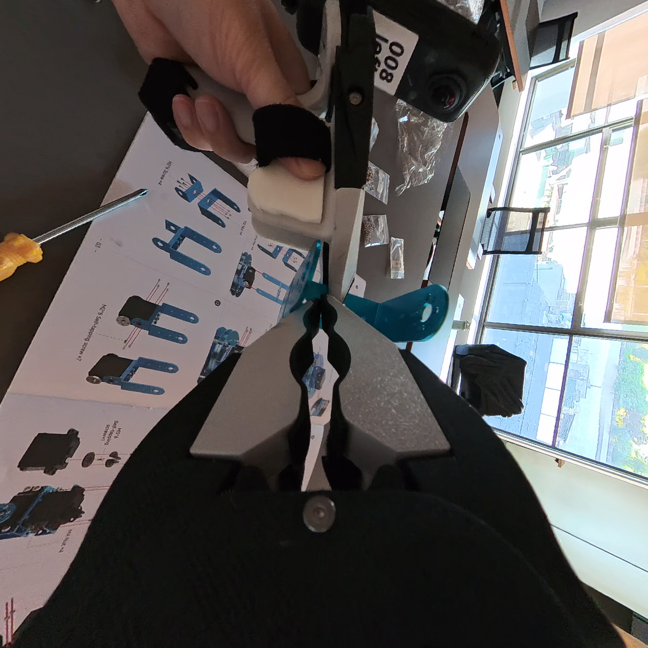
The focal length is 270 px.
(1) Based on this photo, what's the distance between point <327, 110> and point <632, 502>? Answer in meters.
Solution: 3.433
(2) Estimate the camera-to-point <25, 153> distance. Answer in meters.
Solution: 0.158
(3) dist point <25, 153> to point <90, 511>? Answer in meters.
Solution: 0.235
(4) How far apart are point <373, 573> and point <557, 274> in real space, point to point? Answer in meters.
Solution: 3.956
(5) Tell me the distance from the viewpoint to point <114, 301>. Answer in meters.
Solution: 0.190
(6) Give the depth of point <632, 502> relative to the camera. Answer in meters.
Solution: 2.106
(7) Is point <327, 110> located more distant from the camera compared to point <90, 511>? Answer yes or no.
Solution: no
